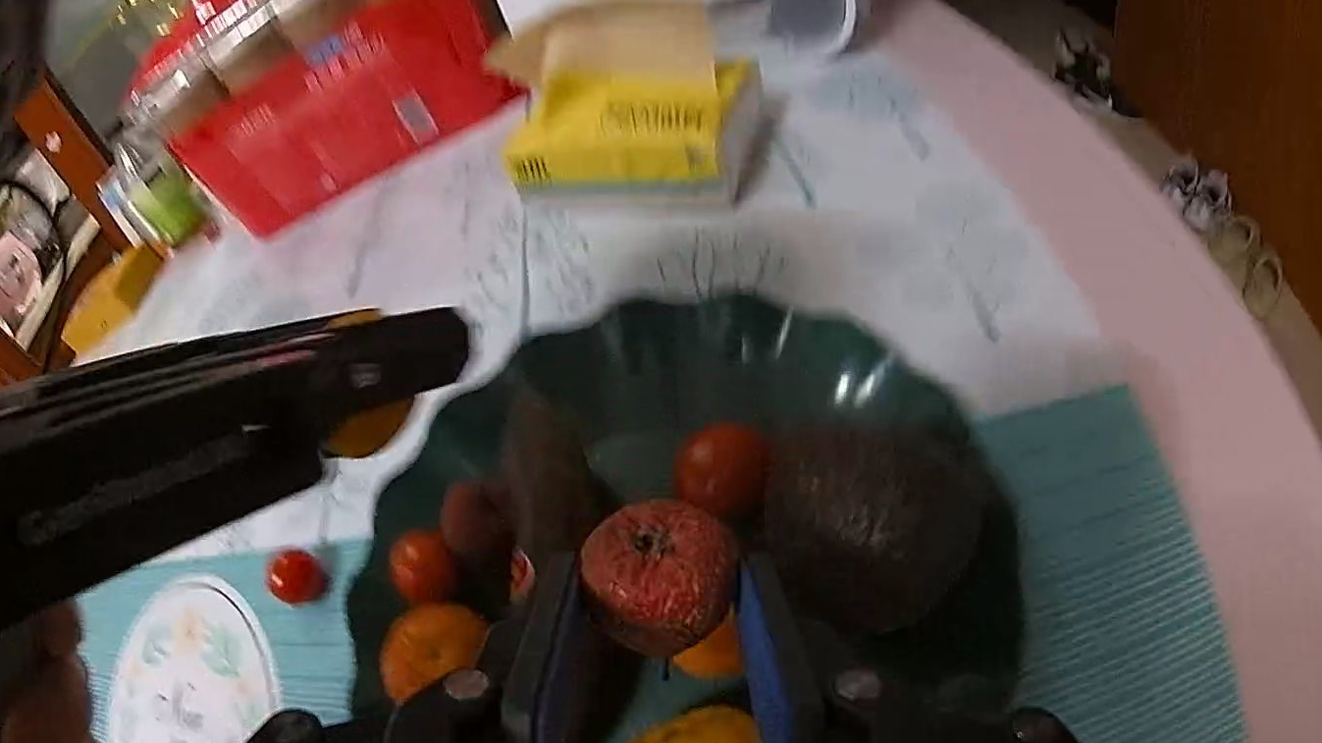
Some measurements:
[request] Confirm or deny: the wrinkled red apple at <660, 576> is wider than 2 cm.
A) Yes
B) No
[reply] A)
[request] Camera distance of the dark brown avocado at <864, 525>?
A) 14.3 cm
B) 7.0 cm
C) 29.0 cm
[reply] A)
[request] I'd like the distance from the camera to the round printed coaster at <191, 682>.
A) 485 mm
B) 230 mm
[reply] B)
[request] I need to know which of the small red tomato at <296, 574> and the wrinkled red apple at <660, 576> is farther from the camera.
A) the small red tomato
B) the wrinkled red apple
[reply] A)
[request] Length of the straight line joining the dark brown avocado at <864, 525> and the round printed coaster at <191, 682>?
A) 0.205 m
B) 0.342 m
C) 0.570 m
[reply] B)
